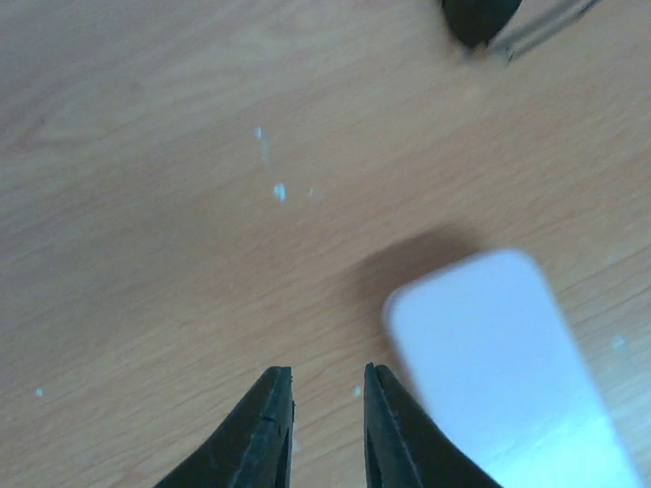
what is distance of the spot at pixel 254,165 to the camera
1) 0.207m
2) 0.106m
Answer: 1
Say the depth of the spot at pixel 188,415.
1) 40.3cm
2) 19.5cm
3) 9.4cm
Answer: 2
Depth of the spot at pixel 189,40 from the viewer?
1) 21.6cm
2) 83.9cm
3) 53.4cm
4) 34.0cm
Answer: 1
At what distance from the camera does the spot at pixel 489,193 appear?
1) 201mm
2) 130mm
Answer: 1
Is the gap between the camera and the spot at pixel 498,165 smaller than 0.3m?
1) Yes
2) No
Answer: 1
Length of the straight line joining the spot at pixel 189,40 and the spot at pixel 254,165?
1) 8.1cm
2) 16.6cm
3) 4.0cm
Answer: 1
